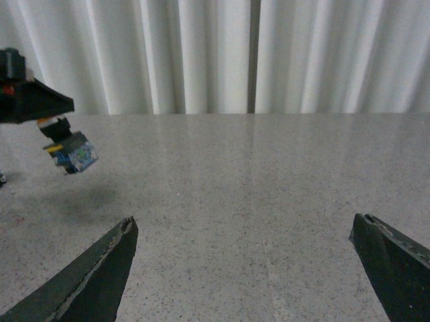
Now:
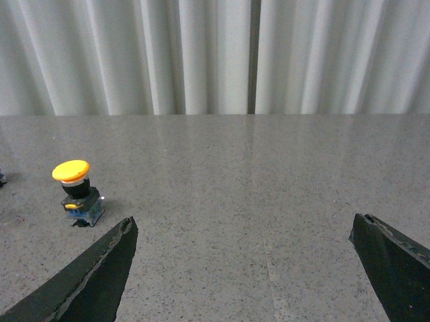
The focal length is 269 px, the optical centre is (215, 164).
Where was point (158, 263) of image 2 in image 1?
[157, 263]
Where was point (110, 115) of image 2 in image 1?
[110, 115]
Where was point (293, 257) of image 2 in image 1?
[293, 256]
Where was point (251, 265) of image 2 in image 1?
[251, 265]
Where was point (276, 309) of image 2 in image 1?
[275, 308]
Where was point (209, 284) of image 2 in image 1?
[208, 283]
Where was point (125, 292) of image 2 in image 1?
[124, 291]
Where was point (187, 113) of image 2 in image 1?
[187, 113]
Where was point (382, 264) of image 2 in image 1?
on the gripper
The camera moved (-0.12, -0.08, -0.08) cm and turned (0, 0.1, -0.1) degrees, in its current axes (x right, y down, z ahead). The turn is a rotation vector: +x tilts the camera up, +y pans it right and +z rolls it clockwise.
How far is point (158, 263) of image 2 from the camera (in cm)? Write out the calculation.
In image 1: (157, 263)
Lens distortion: small
Corrected for the turn = (157, 263) rotated by (0, -0.1, 0.1) degrees = (156, 263)
Parallax in x = 156 - 158 = -2 px, too small to triangulate
Estimated depth ≈ 28.4 cm
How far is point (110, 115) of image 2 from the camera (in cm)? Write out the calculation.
In image 1: (110, 115)
Lens distortion: small
Corrected for the turn = (110, 115) rotated by (0, -0.1, 0.1) degrees = (110, 115)
Parallax in x = 110 - 110 = 0 px, too small to triangulate
Estimated depth ≈ 68.3 cm
